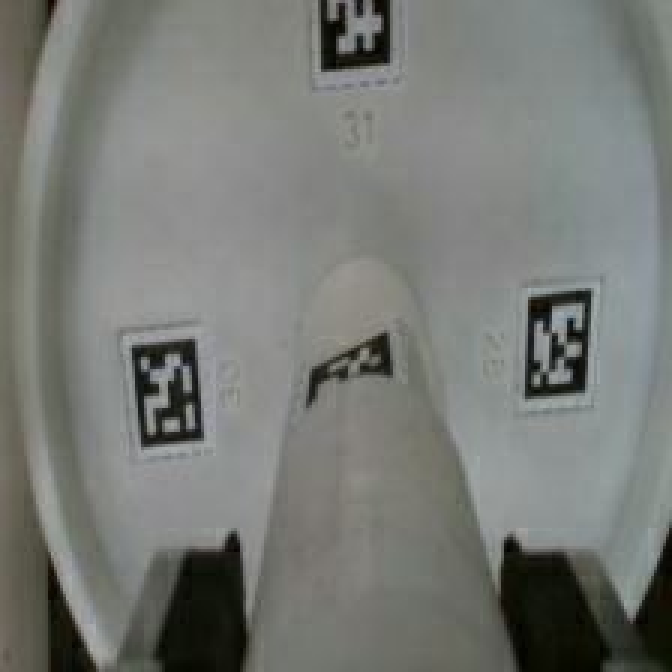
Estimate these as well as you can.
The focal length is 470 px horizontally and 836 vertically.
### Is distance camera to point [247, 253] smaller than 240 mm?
Yep

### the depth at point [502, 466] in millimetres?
161 mm

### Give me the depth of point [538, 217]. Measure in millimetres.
145 mm

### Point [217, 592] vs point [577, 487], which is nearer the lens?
Point [217, 592]

